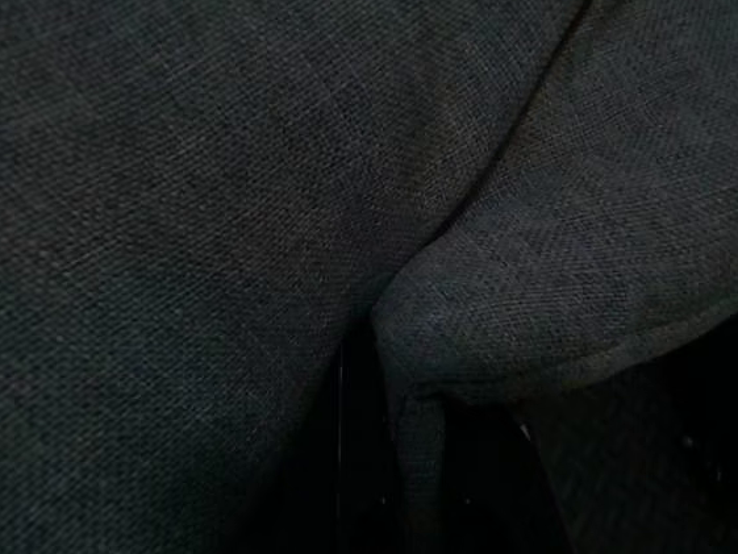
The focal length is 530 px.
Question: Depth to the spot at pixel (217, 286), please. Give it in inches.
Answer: It's roughly 2.4in from the lens.

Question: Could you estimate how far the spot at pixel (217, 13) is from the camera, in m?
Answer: Estimated at 0.061m.

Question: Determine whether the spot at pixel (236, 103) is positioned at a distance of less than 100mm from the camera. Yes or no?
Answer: Yes.

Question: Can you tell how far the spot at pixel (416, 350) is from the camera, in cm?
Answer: 6.5cm, roughly.

